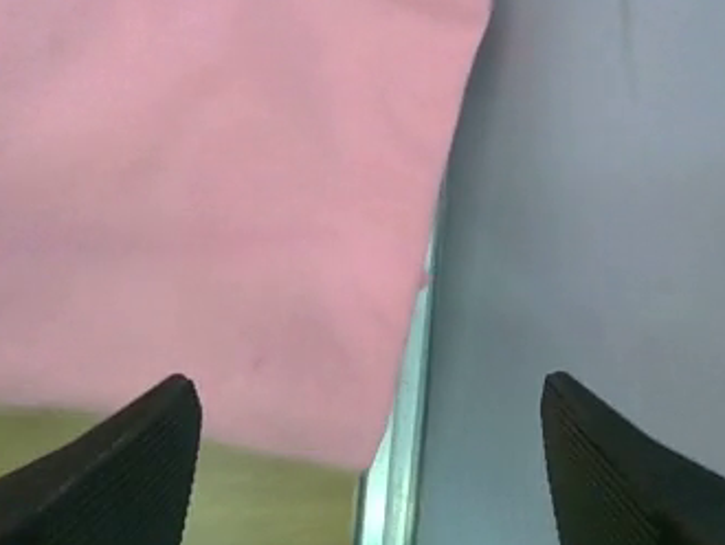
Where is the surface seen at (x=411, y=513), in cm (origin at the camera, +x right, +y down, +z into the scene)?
(2.0, 9.4, 33.9)

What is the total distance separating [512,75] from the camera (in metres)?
0.317

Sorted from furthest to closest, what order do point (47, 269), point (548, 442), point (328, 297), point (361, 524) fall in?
point (361, 524), point (328, 297), point (47, 269), point (548, 442)

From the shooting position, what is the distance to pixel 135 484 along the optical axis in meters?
0.116

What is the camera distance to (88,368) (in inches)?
10.99

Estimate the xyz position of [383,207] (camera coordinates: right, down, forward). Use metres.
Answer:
(0.007, -0.022, 0.301)

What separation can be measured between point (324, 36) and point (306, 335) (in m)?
0.101

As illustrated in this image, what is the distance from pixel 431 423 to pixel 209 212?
121 mm

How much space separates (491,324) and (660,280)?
8.7cm

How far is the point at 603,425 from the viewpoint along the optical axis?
115mm

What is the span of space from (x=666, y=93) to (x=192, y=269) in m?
0.156

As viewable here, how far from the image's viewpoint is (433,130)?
0.304m

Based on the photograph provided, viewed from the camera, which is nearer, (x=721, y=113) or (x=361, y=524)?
(x=721, y=113)

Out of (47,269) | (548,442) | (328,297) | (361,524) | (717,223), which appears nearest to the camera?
(548,442)

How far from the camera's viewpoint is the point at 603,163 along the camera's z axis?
26.6 cm

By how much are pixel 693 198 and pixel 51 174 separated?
0.628 feet

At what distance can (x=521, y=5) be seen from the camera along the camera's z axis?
31.4cm

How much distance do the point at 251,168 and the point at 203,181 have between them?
0.65 inches

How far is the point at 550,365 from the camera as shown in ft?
0.936

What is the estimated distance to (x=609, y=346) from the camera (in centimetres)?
25.9

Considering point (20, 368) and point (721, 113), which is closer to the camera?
point (721, 113)

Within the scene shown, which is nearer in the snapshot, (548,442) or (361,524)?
(548,442)

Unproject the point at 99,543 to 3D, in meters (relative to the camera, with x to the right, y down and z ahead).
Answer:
(-0.031, 0.032, 0.103)
